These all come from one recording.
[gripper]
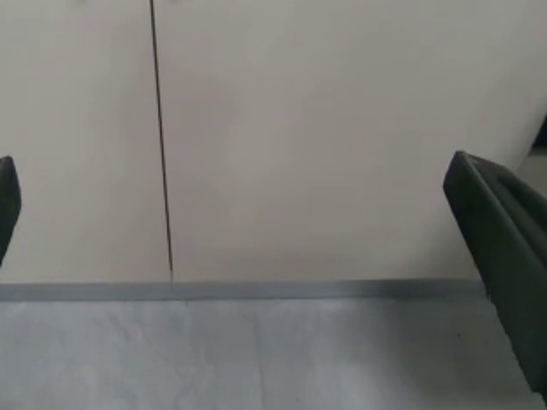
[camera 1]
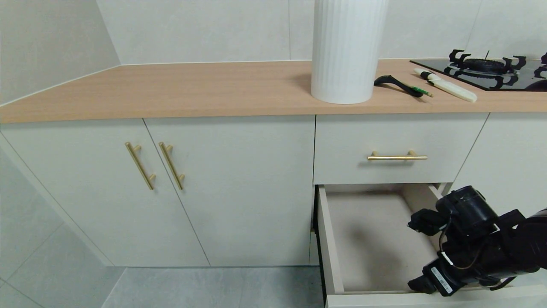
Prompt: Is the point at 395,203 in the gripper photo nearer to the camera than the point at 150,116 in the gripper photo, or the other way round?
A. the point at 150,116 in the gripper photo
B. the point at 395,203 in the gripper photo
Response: A

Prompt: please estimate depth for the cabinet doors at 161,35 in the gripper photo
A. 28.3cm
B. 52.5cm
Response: B

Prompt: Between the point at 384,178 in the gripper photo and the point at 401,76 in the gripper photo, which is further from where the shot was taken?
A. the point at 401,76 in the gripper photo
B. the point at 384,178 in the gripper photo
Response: B

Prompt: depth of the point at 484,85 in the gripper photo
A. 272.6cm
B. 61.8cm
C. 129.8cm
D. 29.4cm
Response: B

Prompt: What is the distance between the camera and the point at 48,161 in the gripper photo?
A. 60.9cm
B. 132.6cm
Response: A

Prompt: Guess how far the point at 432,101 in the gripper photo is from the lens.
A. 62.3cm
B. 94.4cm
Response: A

